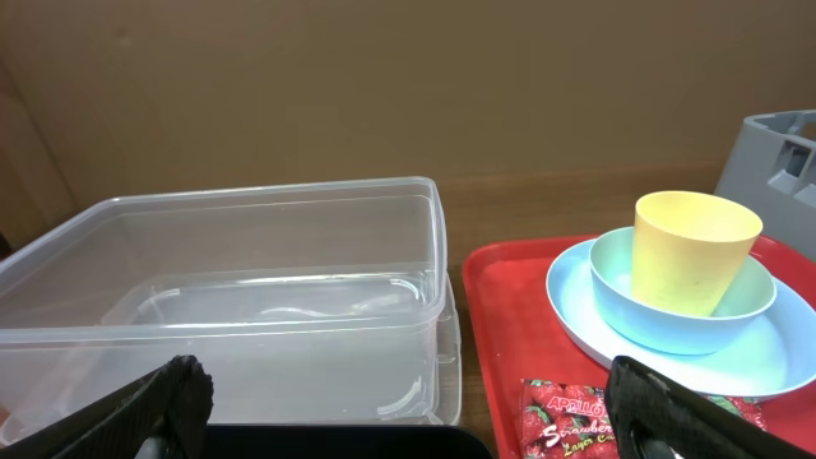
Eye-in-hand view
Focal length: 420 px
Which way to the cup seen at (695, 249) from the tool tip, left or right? Right.
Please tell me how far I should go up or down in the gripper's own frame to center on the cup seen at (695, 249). Down by 0.058 meters.
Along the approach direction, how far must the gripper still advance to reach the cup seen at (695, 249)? 0.168 meters.
